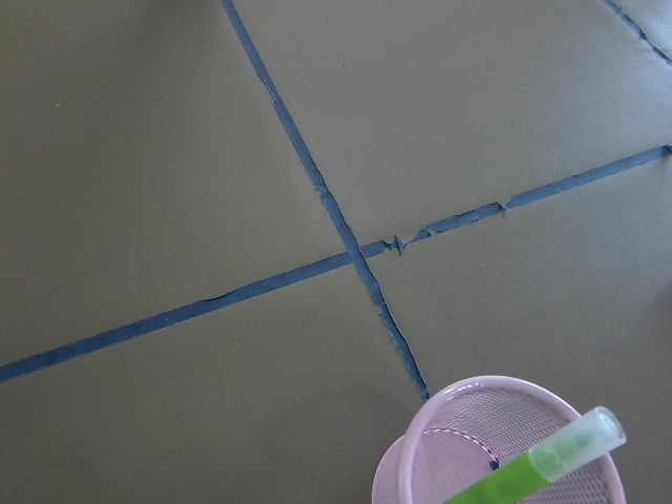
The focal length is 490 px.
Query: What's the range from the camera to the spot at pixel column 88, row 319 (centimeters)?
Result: 31.0 centimetres
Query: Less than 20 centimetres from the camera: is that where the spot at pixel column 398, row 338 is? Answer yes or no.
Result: no
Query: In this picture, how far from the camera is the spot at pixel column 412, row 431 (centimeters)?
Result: 19.6 centimetres
